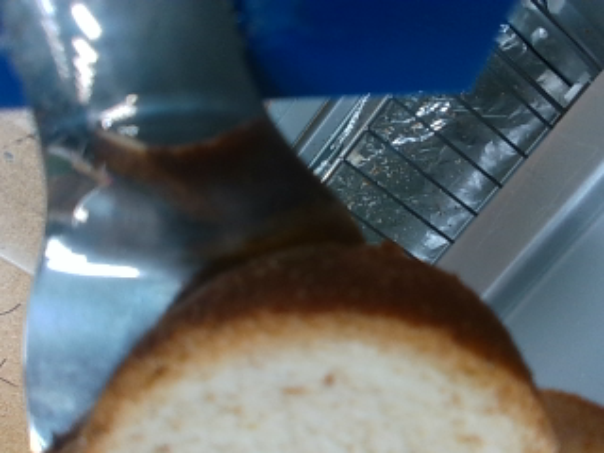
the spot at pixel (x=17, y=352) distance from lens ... 0.423m
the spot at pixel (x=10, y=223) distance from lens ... 0.388m
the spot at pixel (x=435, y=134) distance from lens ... 0.337m
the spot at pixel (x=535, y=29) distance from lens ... 0.296m
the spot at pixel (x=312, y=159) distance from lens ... 0.321m
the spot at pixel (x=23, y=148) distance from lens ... 0.371m
